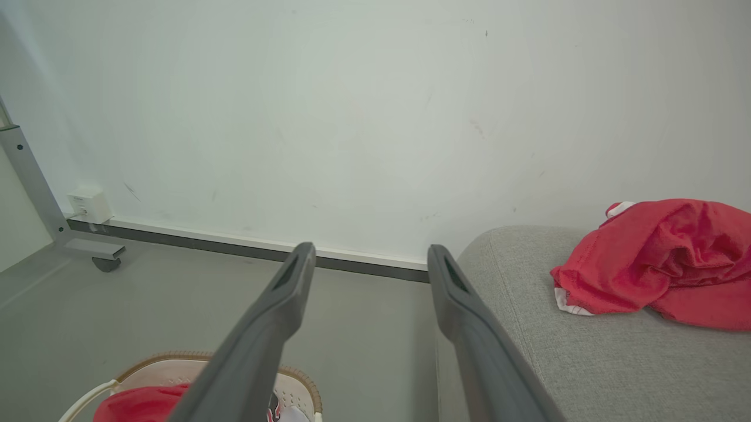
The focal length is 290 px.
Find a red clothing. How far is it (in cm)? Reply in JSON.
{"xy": [663, 259], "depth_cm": 24.4}
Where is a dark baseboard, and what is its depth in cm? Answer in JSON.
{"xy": [408, 274], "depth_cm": 79.9}
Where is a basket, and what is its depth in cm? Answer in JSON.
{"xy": [171, 368], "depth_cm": 42.2}
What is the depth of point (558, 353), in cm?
24.7
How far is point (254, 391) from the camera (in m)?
0.063
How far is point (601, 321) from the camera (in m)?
0.259
